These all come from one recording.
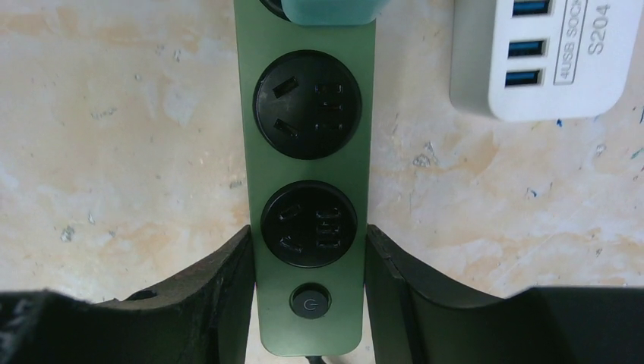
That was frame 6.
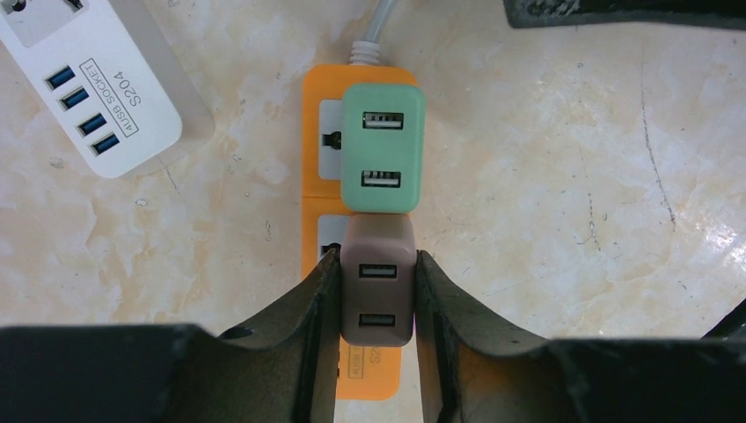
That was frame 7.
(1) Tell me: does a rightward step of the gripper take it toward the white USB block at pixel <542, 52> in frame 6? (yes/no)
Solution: yes
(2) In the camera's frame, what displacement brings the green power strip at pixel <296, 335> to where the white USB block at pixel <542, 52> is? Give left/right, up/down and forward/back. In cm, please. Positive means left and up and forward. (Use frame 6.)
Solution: (-8.5, 11.0, -3.3)
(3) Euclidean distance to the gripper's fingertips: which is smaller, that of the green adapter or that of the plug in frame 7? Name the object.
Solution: plug
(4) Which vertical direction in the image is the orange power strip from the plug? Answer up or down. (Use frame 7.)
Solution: down
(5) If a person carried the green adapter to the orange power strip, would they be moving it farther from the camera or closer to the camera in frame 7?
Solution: farther
